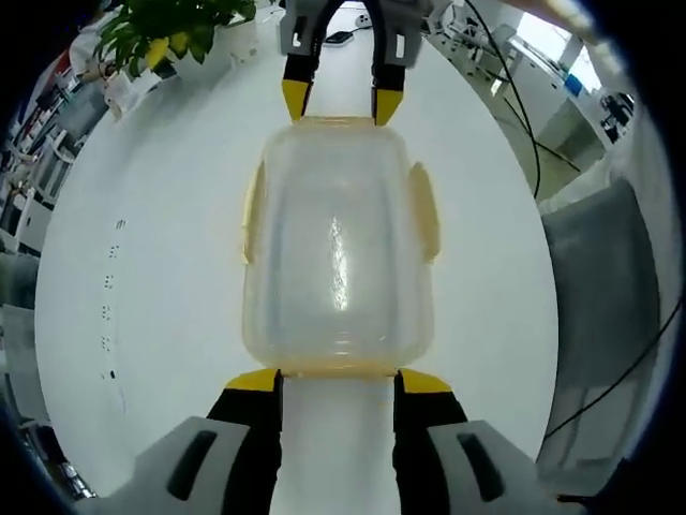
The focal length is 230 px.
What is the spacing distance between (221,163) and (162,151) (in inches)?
5.73

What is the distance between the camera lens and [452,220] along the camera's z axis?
0.216m

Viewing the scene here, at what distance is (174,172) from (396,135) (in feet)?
0.975

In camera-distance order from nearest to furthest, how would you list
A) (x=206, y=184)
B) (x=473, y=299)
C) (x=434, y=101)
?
1. (x=473, y=299)
2. (x=206, y=184)
3. (x=434, y=101)

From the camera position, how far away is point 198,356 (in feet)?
0.572

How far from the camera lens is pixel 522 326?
18.7 centimetres

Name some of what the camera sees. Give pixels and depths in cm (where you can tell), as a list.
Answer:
- potted plant (161, 32)
- white table (161, 268): 19.5 cm
- clear plastic food container (338, 241)

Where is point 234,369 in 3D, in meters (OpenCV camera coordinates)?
(-0.095, 0.093, 0.174)

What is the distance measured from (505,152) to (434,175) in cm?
17.0

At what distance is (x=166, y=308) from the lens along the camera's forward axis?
0.185m

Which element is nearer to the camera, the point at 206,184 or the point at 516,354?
the point at 516,354

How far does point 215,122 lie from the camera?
252 mm

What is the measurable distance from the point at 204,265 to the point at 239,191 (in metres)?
0.087

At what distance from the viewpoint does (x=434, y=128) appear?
9.99 inches

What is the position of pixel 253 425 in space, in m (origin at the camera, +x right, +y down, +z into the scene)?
(-0.030, 0.055, 0.060)

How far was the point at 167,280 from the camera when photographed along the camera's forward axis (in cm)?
19.2

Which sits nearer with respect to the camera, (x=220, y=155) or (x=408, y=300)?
(x=408, y=300)

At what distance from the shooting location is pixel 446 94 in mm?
284
